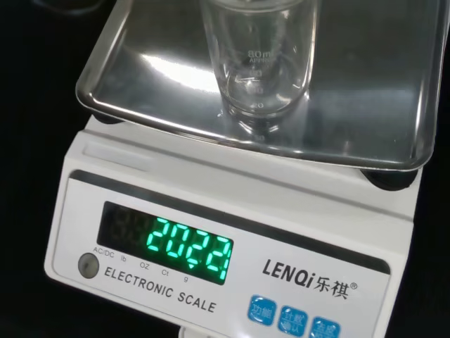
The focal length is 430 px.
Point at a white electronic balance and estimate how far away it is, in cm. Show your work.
Location: (222, 239)
Edge pixels: (72, 145), (418, 188)
Span in pixels = sqrt((418 - 72)^2 + (188 - 145)^2) = 349 px
True span: about 19.2 cm
Depth = focal length * true span / span in pixels = 430 * 19.2 / 349 = 23.7 cm
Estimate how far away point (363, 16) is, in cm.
24.6
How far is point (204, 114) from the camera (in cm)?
22.9
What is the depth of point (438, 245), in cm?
24.6
